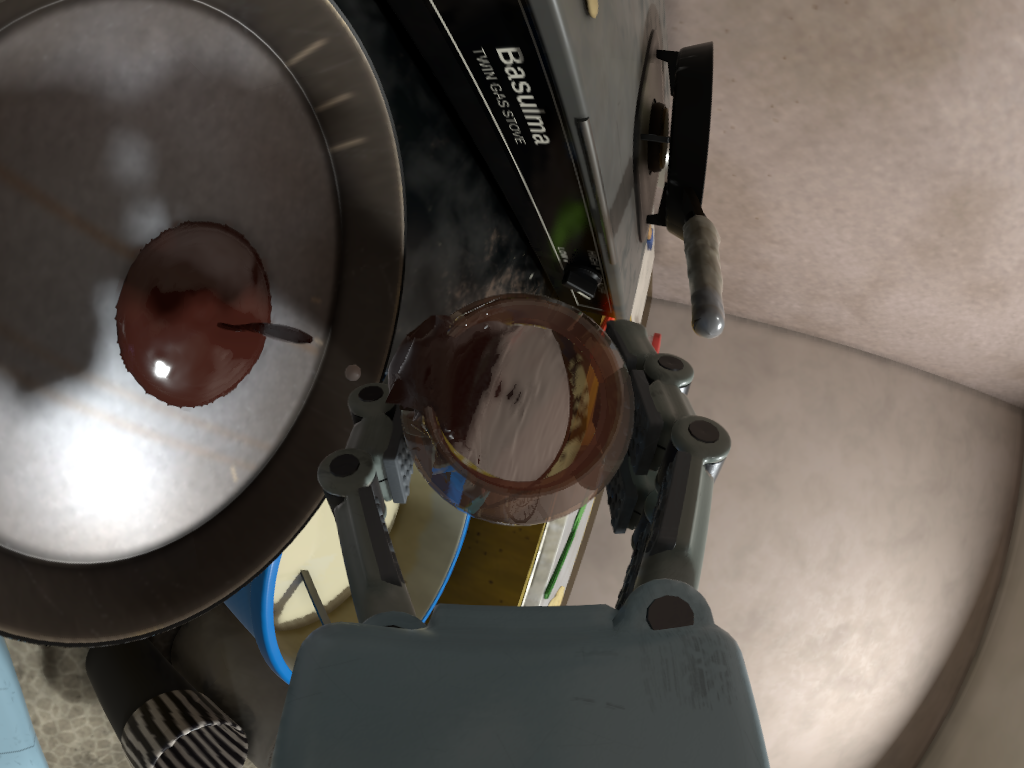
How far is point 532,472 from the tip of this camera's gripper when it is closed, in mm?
37

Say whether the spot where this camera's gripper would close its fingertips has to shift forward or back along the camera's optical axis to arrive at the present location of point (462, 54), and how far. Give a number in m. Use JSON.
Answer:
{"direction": "forward", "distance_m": 0.030}

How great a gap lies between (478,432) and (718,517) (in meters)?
1.421

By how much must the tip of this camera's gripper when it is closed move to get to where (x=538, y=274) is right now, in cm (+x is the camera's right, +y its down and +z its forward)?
(2.9, -12.6, 32.9)

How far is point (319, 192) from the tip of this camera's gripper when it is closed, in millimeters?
130

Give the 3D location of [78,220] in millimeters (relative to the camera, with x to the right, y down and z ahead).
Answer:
(-135, -51, 74)

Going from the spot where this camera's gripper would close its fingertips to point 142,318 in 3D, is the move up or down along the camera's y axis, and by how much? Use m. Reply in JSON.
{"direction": "up", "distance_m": 0.022}

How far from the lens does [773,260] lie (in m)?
0.945

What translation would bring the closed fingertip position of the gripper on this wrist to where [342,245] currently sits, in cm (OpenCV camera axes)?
(-8.7, -6.9, 4.8)

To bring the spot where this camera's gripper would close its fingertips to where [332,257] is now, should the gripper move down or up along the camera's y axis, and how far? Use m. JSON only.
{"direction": "up", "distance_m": 0.062}

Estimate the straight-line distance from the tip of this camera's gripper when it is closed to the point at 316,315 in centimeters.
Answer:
11.2

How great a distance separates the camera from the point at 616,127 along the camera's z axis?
0.815 feet

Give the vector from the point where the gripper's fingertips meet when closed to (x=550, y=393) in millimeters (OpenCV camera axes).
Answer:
(13, 4, 10)

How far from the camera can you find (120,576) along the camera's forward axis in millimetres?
100

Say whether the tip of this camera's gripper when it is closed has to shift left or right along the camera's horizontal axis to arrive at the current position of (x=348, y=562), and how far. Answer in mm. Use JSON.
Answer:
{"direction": "left", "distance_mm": 36}

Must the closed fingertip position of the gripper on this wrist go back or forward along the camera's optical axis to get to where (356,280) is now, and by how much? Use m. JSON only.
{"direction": "forward", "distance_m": 0.053}

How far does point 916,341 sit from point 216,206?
5.463 feet

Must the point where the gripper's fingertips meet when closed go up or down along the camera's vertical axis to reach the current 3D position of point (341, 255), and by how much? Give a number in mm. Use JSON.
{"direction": "up", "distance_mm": 65}

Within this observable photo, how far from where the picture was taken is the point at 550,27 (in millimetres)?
136

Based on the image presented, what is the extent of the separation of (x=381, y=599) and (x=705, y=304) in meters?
0.267
